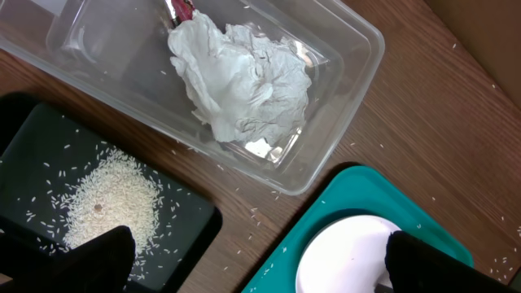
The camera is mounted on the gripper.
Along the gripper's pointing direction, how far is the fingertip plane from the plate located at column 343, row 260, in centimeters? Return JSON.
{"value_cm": 21.1}
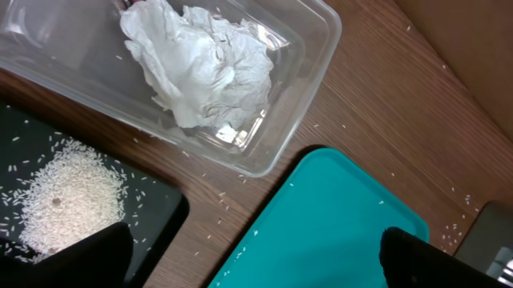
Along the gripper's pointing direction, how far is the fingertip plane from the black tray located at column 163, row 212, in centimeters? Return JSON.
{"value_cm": 19.9}
